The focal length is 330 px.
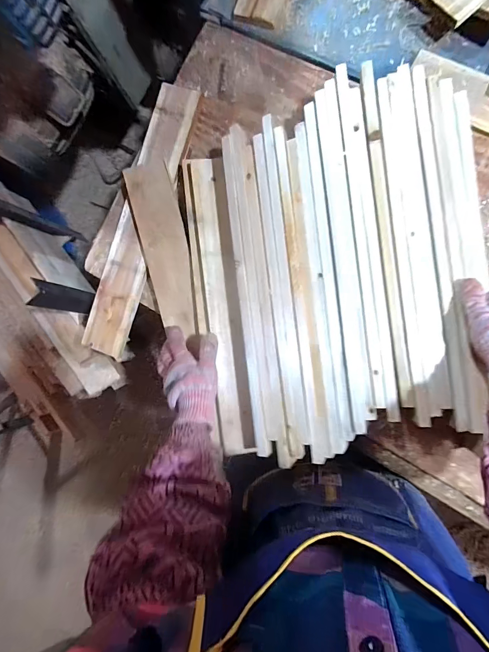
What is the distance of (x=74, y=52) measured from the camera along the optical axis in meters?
0.80

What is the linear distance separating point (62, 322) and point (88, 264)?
0.679 ft

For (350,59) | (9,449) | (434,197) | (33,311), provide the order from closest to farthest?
(434,197) → (350,59) → (33,311) → (9,449)

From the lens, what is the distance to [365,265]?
1.610ft

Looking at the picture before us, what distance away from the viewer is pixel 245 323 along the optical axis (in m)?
0.51

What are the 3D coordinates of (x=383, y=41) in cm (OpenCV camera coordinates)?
(23.6, -48.3, 58.5)

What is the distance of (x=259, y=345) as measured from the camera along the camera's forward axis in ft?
1.67

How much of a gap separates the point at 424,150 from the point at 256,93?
310 mm

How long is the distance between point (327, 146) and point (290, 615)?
55.0 cm

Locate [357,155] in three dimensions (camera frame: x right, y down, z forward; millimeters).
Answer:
(166, -249, 499)

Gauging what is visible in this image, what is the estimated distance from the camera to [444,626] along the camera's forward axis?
20.4cm

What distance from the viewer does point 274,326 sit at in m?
0.51

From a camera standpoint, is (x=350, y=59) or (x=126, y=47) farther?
(x=126, y=47)

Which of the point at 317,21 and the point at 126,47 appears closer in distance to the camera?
the point at 317,21

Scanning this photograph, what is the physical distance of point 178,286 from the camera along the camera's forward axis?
594 mm

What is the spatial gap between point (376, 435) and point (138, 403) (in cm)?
106.1

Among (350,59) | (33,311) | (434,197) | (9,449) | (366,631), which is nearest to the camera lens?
(366,631)

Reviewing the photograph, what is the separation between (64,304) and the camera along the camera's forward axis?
0.65 meters

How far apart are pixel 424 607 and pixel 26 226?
984 millimetres

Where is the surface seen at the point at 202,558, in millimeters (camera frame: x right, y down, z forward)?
(-46, 254, 355)

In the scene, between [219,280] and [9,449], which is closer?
[219,280]

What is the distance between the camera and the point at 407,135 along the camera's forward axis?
488mm

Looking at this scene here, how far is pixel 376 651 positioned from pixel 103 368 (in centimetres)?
73.7
